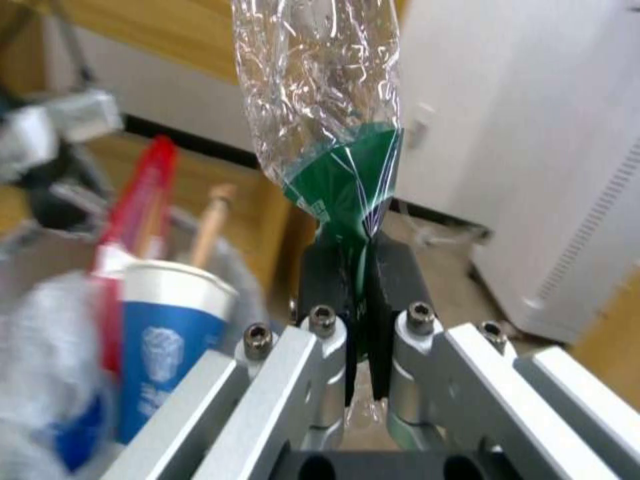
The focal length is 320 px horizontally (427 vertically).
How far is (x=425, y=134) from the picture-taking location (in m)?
1.693

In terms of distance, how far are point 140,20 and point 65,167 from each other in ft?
1.138

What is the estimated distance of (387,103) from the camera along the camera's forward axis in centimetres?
12.1

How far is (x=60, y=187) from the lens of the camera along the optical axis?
26.2 centimetres

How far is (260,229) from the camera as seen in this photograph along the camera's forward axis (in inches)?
31.68

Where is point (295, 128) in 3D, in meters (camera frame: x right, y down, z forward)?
(-0.010, -0.031, 0.122)

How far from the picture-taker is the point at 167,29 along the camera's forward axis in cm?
52.9

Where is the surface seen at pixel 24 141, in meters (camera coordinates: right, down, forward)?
(-0.219, -0.053, 0.238)

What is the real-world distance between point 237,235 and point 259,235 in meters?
0.055

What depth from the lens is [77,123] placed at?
263mm

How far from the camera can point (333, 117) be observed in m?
0.119

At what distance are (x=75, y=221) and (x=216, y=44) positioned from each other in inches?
14.17

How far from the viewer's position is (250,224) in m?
0.804

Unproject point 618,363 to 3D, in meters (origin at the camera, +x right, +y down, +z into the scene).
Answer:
(0.640, 0.204, 0.692)

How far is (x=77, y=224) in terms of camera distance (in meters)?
0.278
